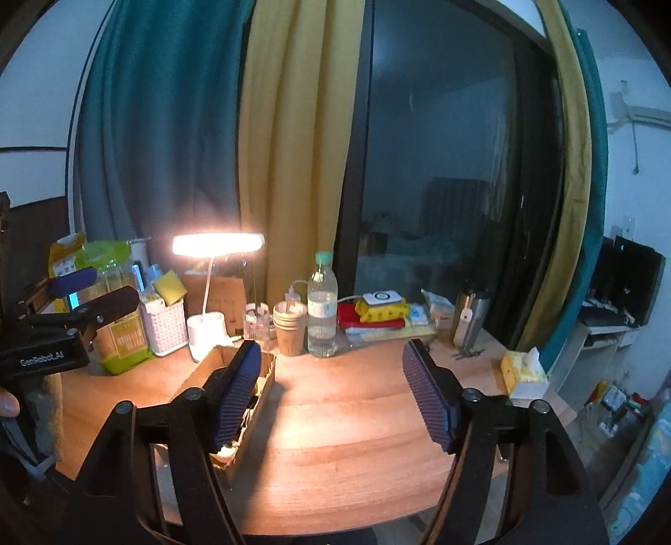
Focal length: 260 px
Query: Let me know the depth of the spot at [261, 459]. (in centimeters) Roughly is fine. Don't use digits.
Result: thirty centimetres
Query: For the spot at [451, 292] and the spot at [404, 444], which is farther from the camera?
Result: the spot at [451, 292]
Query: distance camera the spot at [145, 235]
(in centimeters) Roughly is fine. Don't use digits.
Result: fifty-eight centimetres
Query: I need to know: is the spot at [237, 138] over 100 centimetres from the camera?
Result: no
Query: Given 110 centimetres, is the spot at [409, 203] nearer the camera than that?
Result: yes
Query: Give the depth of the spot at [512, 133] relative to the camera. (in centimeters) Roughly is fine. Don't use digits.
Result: eighty-seven centimetres
